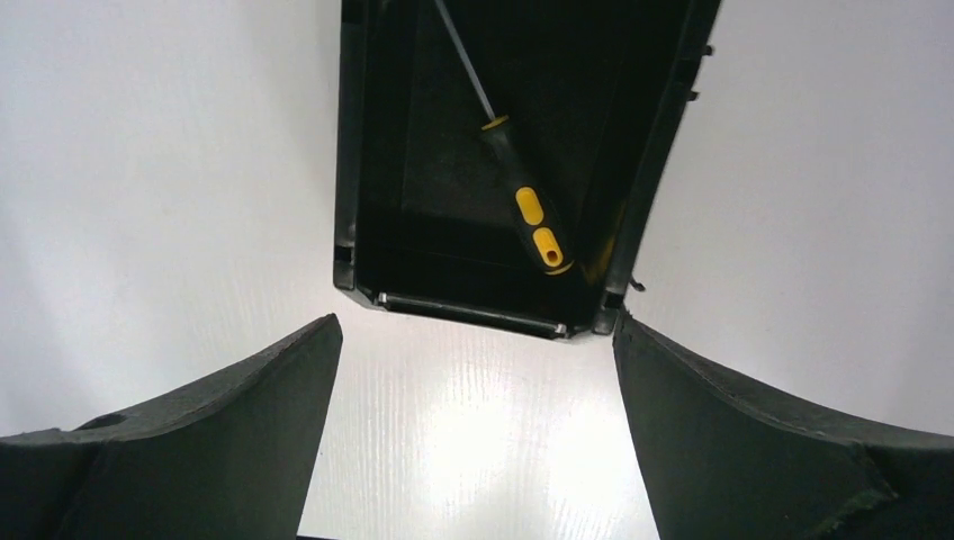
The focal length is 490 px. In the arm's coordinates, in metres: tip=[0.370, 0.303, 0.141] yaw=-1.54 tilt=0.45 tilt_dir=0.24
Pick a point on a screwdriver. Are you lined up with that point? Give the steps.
Screwdriver: pixel (531, 205)
Going straight down, the gripper lands at: (500, 201)
Error right in the picture ~ 0.017 m
Error up in the picture ~ 0.005 m
Picture right, in the arm's axes = (cos(yaw), sin(yaw)) = (cos(-1.54), sin(-1.54)) = (0.031, -1.000)
Picture up, in the arm's axes = (-sin(yaw), cos(yaw)) = (1.000, 0.031)
Move = error right * picture right + error up * picture up = 0.017 * (0.031, -1.000) + 0.005 * (1.000, 0.031) = (0.006, -0.017) m
Goal = tip + move = (0.370, 0.303) + (0.006, -0.017) = (0.376, 0.286) m
Distance to move = sqrt(0.006**2 + (-0.017)**2) = 0.018 m
Lined up (within 0.02 m)? 0.018 < 0.02, so yes
